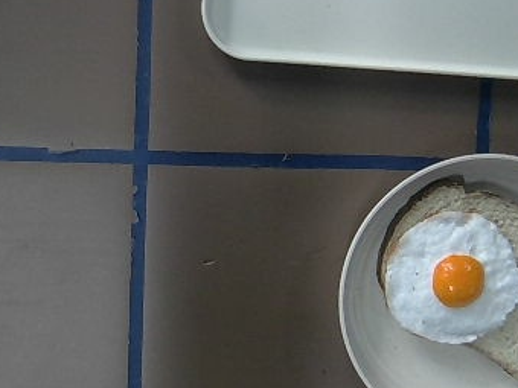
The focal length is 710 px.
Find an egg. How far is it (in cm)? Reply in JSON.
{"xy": [451, 267], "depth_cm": 47.4}
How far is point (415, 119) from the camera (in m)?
0.497
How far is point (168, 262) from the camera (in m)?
0.501
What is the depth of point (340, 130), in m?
0.496
